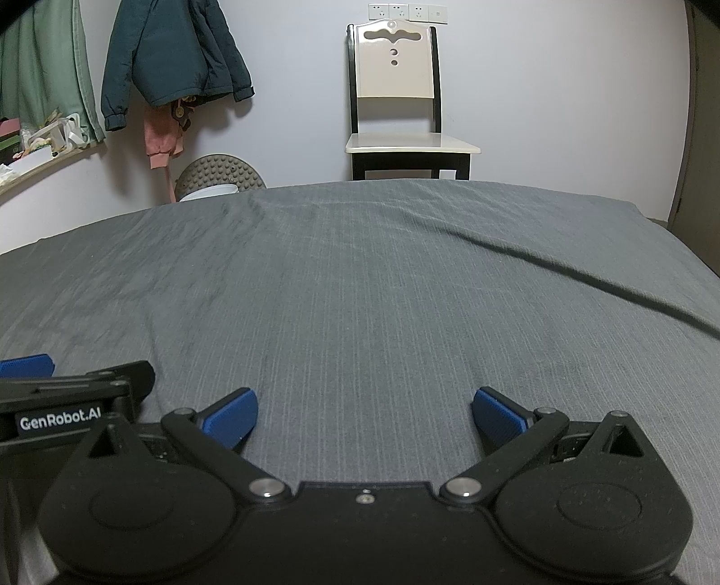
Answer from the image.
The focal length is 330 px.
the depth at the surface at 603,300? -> approximately 0.223 meters
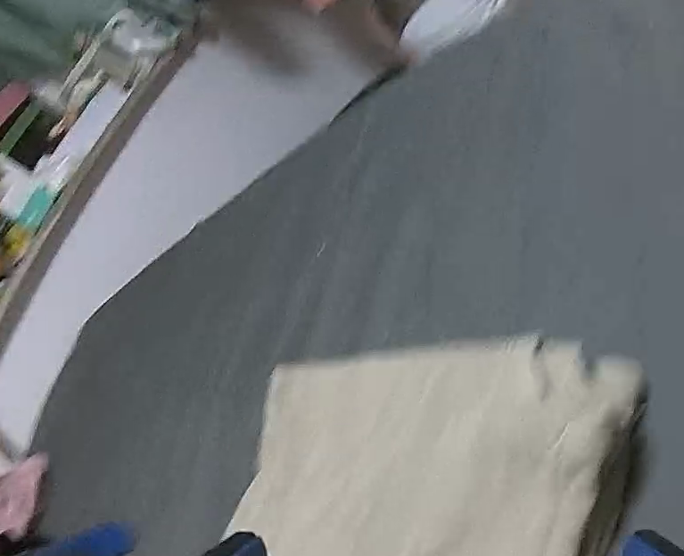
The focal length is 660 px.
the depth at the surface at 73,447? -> approximately 0.679 meters
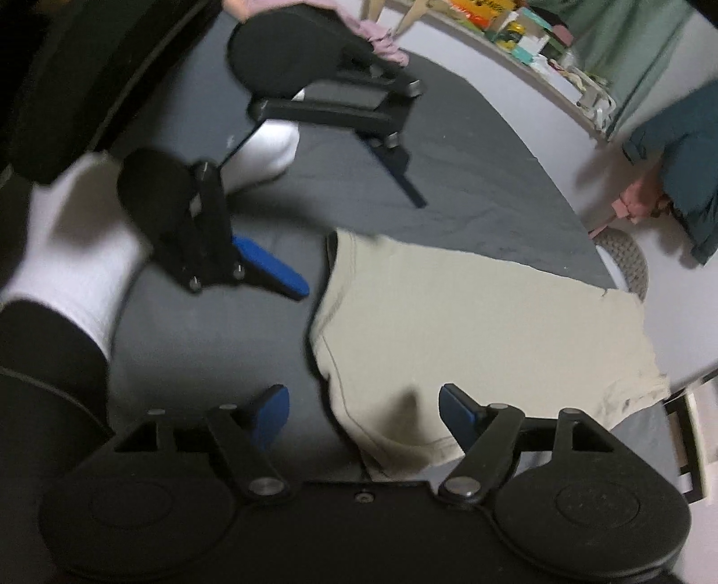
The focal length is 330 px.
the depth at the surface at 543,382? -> approximately 0.235 meters
